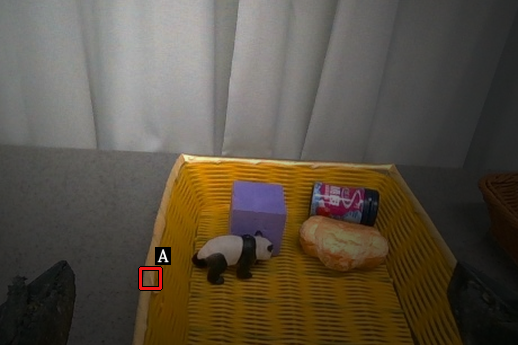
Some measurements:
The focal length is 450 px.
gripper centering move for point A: Left by 6.7 cm / down by 19.3 cm.
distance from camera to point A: 39.2 cm.
